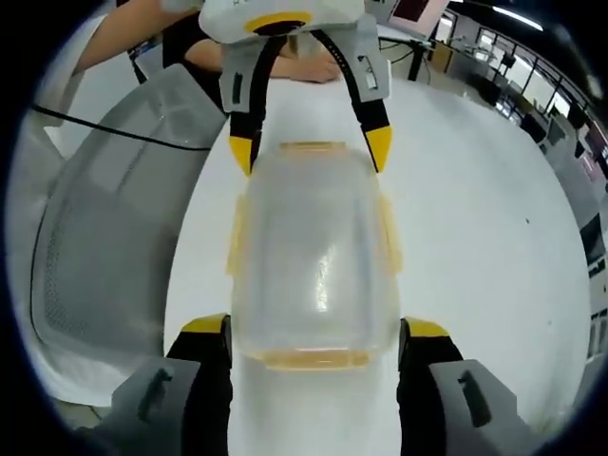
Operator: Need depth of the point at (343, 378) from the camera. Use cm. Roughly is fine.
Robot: Its depth is about 15 centimetres.
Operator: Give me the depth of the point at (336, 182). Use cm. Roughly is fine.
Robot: Roughly 15 centimetres.
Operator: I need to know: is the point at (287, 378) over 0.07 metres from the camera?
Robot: yes
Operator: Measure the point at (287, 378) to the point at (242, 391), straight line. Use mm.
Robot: My estimate is 50 millimetres.
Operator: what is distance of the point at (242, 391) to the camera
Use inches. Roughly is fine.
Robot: The camera is 6 inches from the point at (242, 391).
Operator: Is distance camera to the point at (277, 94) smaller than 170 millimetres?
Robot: no
